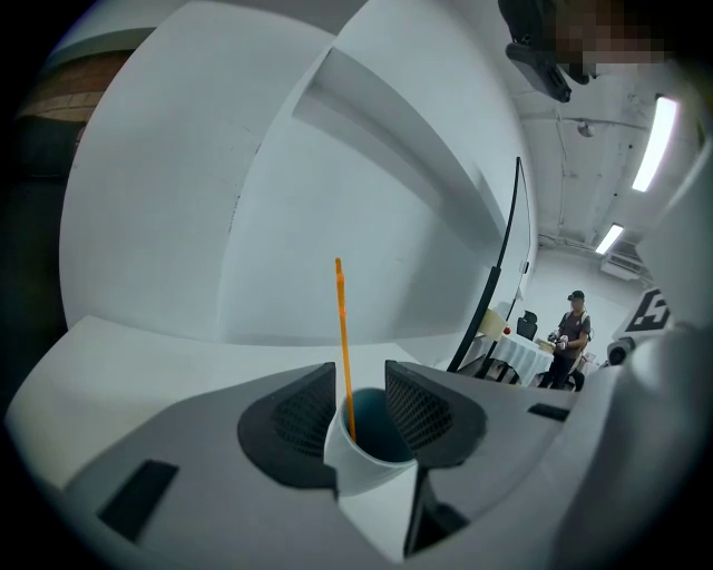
Q1. Which is farther out, the spot at pixel (x=456, y=316) or the spot at pixel (x=398, y=129)?
Options: the spot at pixel (x=398, y=129) | the spot at pixel (x=456, y=316)
A1. the spot at pixel (x=456, y=316)

Q2. Which is farther out, the spot at pixel (x=388, y=370) or the spot at pixel (x=267, y=229)?
Options: the spot at pixel (x=267, y=229) | the spot at pixel (x=388, y=370)
A2. the spot at pixel (x=267, y=229)

Q3. Which is farther out, the spot at pixel (x=392, y=243) or the spot at pixel (x=484, y=344)?
Options: the spot at pixel (x=484, y=344) | the spot at pixel (x=392, y=243)
A3. the spot at pixel (x=484, y=344)

Q4. Estimate depth: the spot at pixel (x=298, y=236).
Options: 18.1 inches | 26.9 inches
A4. 18.1 inches

Q5. Next, the distance between the spot at pixel (x=392, y=243) and the spot at pixel (x=398, y=129).
Options: 16.7 inches | 11.2 inches | 7.6 inches
A5. 16.7 inches

Q6. How long would a straight line from the spot at pixel (x=267, y=229) to the spot at pixel (x=388, y=370) be?
Options: 4.1 inches | 17.9 inches | 8.6 inches
A6. 17.9 inches

Q7. Estimate the distance that separates the spot at pixel (x=298, y=236) and the spot at pixel (x=484, y=344).
Options: 116.0 inches | 187.8 inches | 304.0 inches
A7. 116.0 inches

